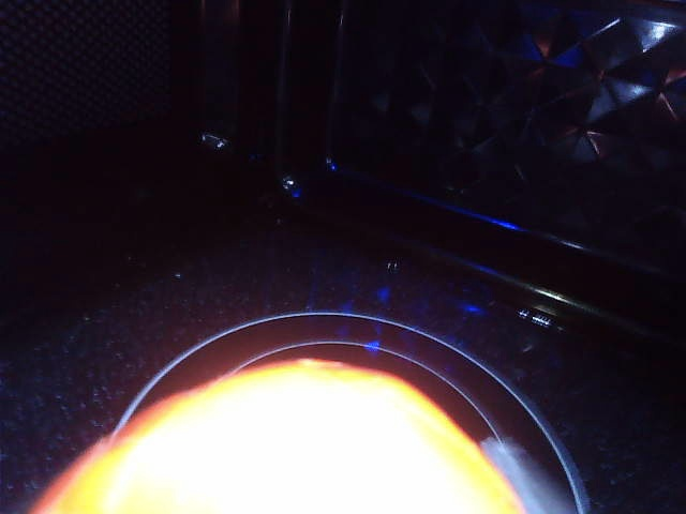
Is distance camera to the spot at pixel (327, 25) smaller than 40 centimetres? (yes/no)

Yes

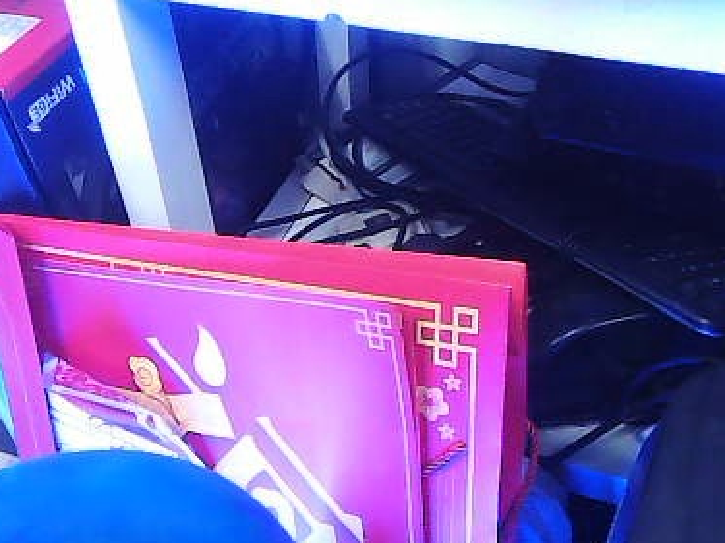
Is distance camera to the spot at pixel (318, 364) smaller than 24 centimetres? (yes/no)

No

